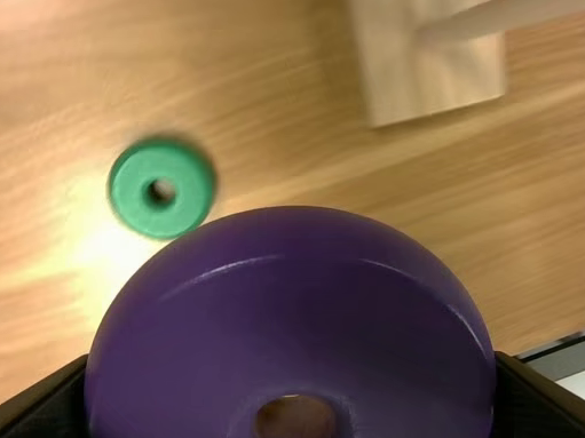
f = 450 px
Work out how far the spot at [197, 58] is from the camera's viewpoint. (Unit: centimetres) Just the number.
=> 25.2
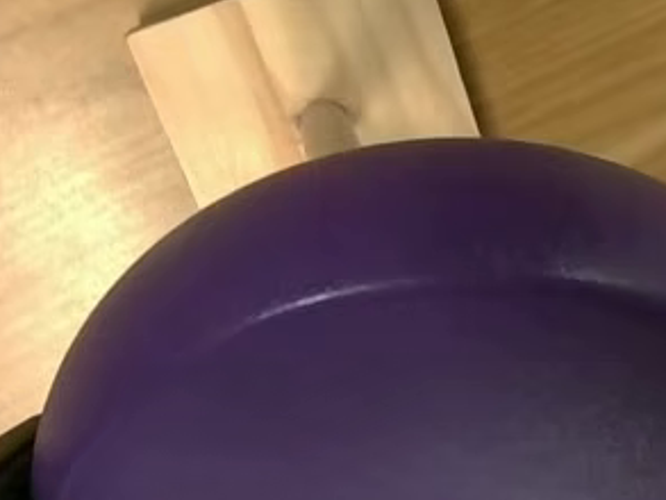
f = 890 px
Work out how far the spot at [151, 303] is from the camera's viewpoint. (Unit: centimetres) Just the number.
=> 7.1
